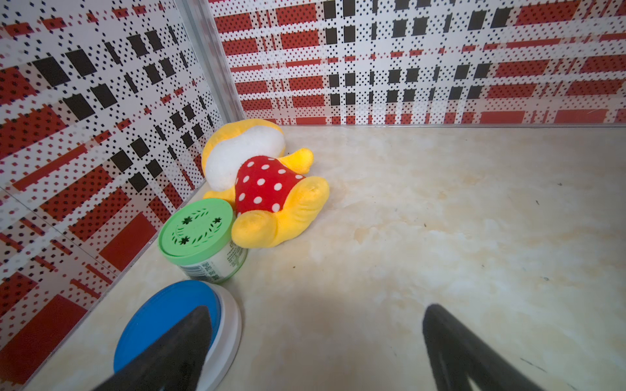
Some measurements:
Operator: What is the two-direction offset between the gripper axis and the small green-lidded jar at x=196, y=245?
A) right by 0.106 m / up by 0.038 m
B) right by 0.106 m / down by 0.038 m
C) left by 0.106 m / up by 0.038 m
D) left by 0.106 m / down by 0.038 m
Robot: D
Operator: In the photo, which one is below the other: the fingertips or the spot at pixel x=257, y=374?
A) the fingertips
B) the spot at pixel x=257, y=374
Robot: B
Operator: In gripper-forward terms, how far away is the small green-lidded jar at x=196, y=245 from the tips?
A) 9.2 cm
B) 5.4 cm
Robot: A
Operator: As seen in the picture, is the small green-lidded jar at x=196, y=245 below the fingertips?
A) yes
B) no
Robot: B
